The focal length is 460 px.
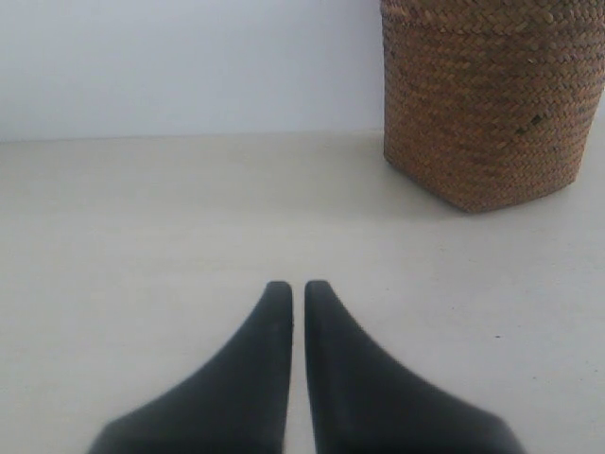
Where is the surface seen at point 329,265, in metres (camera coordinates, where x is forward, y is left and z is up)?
(0.427, -0.026, -0.054)

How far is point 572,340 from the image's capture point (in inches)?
13.58

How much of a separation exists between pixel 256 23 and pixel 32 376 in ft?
1.532

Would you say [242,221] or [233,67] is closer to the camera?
[242,221]

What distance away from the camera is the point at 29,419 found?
0.305 metres

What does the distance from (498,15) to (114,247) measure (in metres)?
0.401

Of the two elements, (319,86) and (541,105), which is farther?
(319,86)

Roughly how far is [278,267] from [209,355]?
0.357ft

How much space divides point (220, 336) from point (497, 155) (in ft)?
0.984

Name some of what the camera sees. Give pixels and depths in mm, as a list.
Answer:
- basket [487,100]: 416 mm

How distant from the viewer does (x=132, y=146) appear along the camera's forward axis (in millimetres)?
663

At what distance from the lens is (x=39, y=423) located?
11.92 inches

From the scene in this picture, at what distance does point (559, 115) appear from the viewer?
1.397 feet

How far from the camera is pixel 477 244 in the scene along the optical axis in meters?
0.446

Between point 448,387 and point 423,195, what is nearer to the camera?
point 448,387

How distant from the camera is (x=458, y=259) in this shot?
428mm

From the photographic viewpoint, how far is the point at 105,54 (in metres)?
0.623

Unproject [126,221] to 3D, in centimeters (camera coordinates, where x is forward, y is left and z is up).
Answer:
(50.0, 18.7, -1.7)
